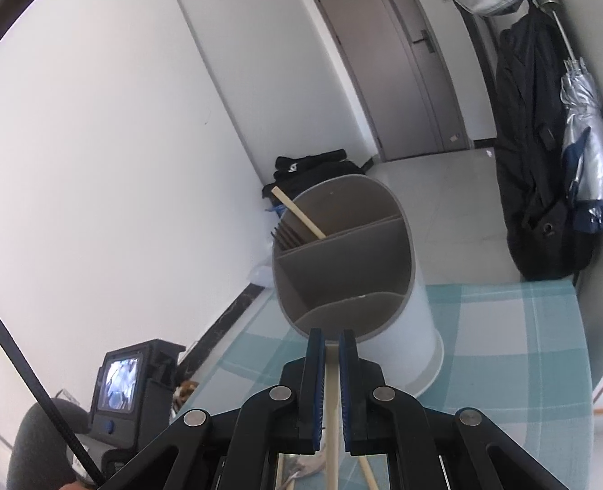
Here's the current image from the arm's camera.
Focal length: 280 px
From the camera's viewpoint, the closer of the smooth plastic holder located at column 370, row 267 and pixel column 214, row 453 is pixel column 214, row 453.
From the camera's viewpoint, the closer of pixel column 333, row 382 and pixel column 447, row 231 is pixel column 333, row 382.
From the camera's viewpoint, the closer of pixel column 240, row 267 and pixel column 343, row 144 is pixel column 240, row 267.
